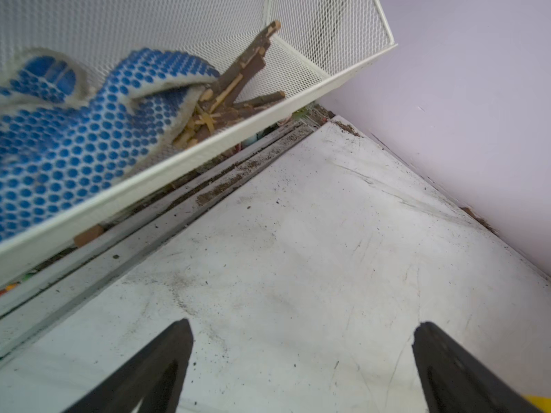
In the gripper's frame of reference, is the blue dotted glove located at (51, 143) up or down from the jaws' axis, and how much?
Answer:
up 66 millimetres
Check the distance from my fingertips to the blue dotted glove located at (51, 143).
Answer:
~126 millimetres
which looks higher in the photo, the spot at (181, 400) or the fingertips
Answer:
the fingertips
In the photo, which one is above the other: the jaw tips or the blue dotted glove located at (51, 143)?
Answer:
the blue dotted glove located at (51, 143)
